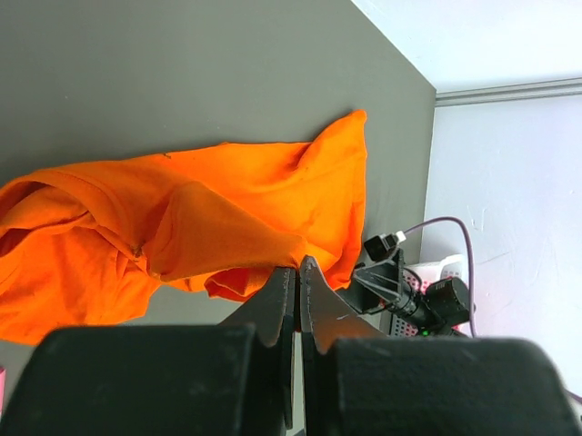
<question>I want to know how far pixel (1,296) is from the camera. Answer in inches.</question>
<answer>Approx. 9.3in</answer>
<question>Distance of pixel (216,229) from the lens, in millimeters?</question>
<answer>Approx. 183mm</answer>
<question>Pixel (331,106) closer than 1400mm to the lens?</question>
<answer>Yes</answer>
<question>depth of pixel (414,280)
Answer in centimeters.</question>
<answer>Approx. 65.9cm</answer>
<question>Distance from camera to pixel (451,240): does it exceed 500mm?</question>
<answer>Yes</answer>
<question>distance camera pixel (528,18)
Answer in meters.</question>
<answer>Approx. 0.581m</answer>
